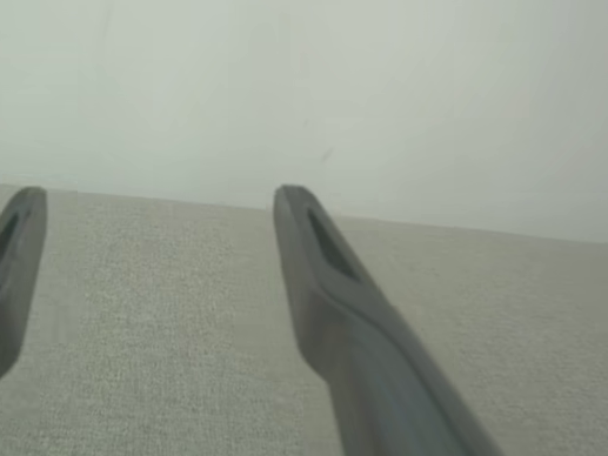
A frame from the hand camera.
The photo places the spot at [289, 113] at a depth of 65.7 centimeters.
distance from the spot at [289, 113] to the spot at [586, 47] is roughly 33.6 centimeters
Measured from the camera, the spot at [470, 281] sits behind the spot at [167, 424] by 20.7 centimeters.
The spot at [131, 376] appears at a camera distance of 28.9 centimeters.
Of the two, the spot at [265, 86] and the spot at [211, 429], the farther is the spot at [265, 86].
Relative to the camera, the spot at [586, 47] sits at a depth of 71.3 centimeters.
